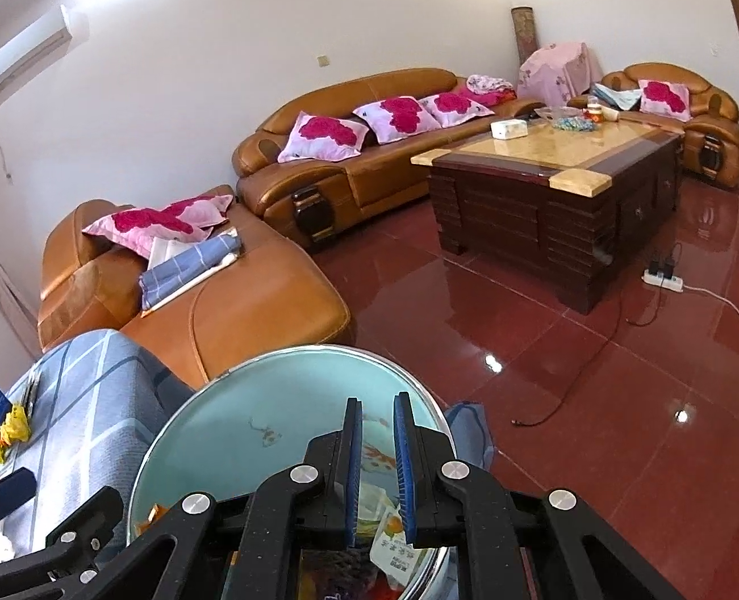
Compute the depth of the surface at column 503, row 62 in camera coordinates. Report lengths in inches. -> 123.0
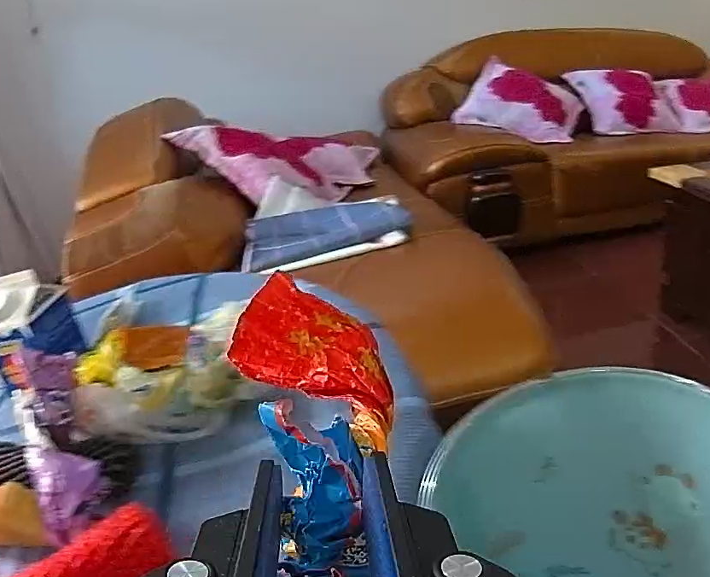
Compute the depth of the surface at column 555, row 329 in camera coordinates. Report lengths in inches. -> 58.1
